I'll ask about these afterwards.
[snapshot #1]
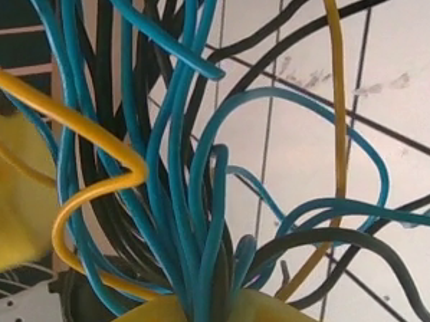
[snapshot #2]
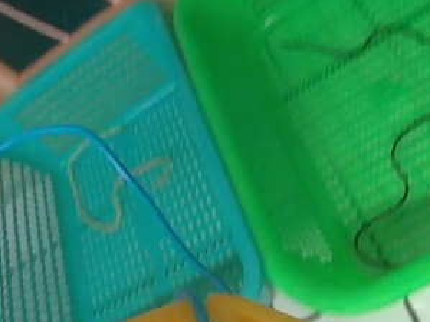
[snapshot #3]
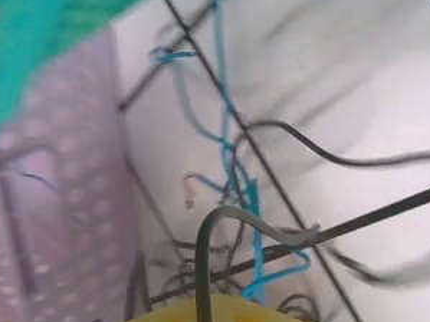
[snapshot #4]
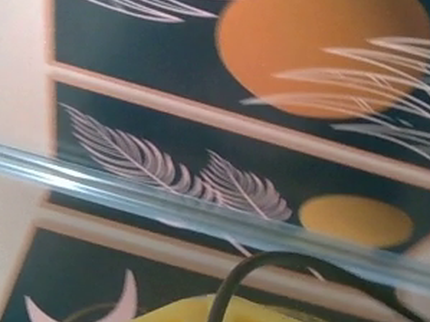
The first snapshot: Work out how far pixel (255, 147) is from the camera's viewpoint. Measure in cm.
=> 47.2 cm.
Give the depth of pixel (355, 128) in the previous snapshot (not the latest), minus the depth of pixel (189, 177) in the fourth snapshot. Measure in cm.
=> -70.9 cm.
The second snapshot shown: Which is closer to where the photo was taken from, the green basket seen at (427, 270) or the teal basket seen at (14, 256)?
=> The green basket.
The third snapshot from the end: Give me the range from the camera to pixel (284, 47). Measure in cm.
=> 57.7 cm.
